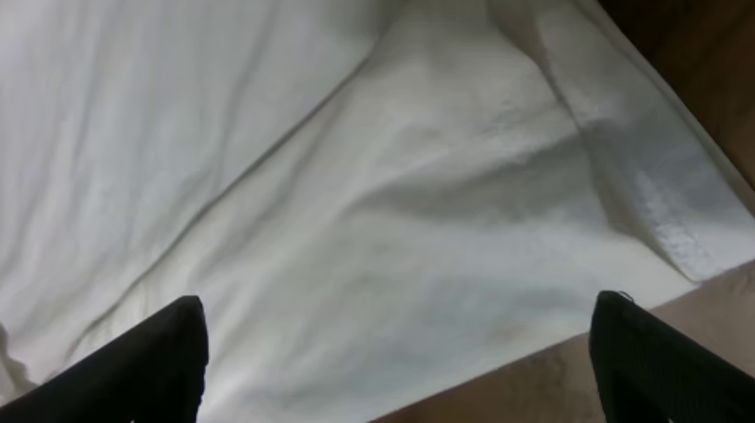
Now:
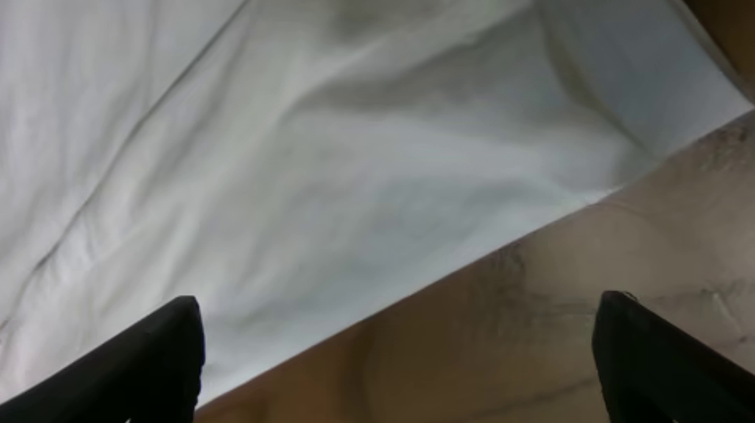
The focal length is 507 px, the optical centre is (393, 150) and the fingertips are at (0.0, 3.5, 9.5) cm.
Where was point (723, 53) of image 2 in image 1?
[753, 192]
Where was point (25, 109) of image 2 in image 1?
[100, 184]
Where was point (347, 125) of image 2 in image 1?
[403, 225]
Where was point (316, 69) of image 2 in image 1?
[378, 173]
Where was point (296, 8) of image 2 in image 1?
[365, 121]
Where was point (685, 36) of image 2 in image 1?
[716, 175]
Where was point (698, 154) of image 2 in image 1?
[732, 280]
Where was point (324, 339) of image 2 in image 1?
[366, 422]
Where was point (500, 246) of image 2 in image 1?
[542, 347]
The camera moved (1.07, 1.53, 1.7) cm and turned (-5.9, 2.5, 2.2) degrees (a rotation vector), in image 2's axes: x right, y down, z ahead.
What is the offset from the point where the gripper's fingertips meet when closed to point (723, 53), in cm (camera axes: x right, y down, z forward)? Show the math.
In image 1: (753, 192)
Lens distortion: small
Corrected for the turn = (753, 192) rotated by (5.9, -2.5, -2.2) degrees = (720, 126)
Shift in y = 126 − 53 = 73 px
Pixels from centre = 126 − 150 = -24 px
Depth = (focal length × move down − pixels from centre × move ahead) / shift = (507 × 1.53 − (-24) × 1.7) / 73 = (775.71 − (-40.8)) / 73 = 816.51 / 73 = 11.2 cm
Right of the camera = (x − centre x) × depth / focal length = (723 − 393) × 11.2 / 507 = 7.3 cm
Down from the camera = (y − centre y) × depth / focal length = (53 − 150) × 11.2 / 507 = -2.1 cm
Offset = (right, down, depth) − fingertips = (7.3, -2.1, 11.2) − (0.0, 3.5, 9.5) = (7.3, -5.6, 1.7) cm
If I closed now, would that point be between the fingertips? no
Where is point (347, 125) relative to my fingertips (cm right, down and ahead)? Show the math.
In image 1: (403, 225)
Lens distortion: small
Corrected for the turn = (403, 225) rotated by (5.9, -2.5, -2.2) degrees = (383, 172)
Shift in y = 172 − 125 = 47 px
Pixels from centre = 172 − 150 = 22 px
Depth = (focal length × move down − pixels from centre × move ahead) / shift = (507 × 1.53 − 22 × 1.7) / 47 = (775.71 − 37.4) / 47 = 738.31 / 47 = 15.7 cm
Right of the camera = (x − centre x) × depth / focal length = (347 − 393) × 15.7 / 507 = -1.4 cm
Down from the camera = (y − centre y) × depth / focal length = (125 − 150) × 15.7 / 507 = -0.8 cm
Offset = (right, down, depth) − fingertips = (-1.4, -0.8, 15.7) − (0.0, 3.5, 9.5) = (-1.4, -4.3, 6.2) cm
If I closed now, would that point be between the fingertips? no
